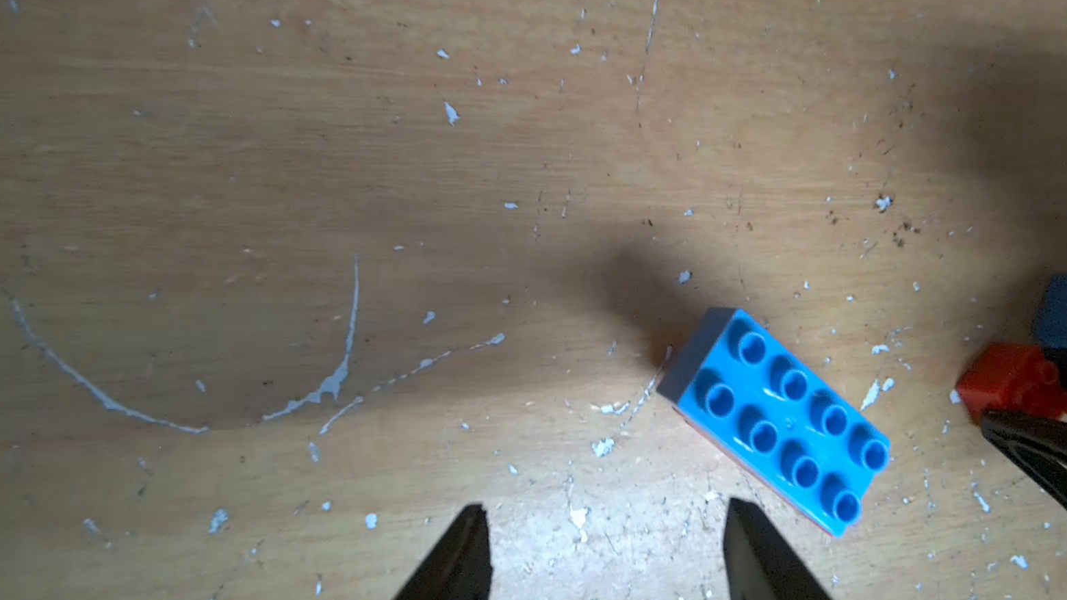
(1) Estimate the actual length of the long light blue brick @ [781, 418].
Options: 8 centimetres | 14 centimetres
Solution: 8 centimetres
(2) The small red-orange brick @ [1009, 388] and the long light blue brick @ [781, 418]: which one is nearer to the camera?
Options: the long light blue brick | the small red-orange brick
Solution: the long light blue brick
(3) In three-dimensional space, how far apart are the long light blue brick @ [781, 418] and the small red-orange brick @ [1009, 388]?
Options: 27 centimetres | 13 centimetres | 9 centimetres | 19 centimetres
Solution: 13 centimetres
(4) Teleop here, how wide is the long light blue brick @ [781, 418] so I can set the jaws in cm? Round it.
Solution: 4 centimetres
